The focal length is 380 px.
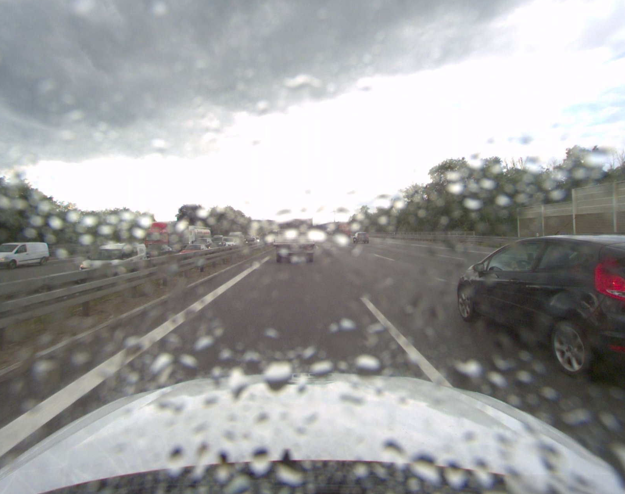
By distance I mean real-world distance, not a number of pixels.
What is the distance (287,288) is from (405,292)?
308 cm

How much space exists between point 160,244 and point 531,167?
2481 inches

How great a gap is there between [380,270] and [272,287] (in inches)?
228

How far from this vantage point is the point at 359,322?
6.45 m

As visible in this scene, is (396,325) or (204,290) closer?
(396,325)

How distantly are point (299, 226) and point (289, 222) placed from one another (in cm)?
60

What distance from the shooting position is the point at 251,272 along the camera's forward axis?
49.2 feet

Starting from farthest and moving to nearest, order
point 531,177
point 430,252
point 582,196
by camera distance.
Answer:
point 531,177 > point 582,196 > point 430,252

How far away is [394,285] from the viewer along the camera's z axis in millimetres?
10703

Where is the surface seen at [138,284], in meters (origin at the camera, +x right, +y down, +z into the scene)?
(-4.15, 0.89, 8.90)

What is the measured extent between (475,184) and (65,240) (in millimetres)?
72017

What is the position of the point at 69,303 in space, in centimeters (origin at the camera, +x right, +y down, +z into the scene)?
(-390, 89, 595)

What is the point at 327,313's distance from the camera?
7.17 meters

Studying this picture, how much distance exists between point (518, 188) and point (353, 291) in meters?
73.4

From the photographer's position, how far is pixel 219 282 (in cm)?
1173

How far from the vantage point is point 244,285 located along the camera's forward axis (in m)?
11.1

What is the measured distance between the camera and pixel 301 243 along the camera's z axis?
1739 cm

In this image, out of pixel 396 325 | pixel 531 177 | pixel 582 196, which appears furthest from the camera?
pixel 531 177

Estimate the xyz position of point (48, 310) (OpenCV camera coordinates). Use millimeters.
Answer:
(-3870, 919, 5429)

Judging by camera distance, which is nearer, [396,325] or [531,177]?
[396,325]

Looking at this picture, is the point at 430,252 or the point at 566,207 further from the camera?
the point at 566,207

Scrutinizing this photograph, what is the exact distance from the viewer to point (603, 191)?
2863cm

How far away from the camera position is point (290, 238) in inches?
684
